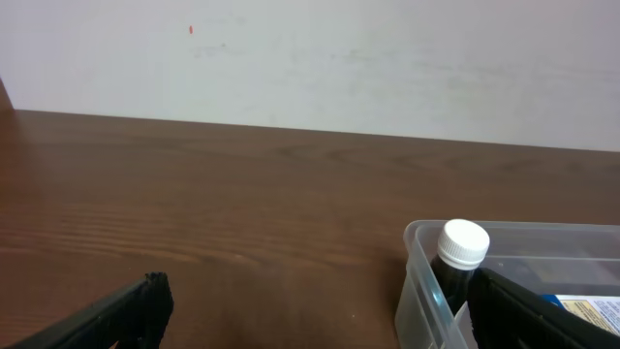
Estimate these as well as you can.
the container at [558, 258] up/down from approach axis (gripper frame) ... Down: 111 mm.
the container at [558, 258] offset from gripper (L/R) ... Right: 213 mm.
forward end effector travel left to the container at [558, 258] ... 140 mm.
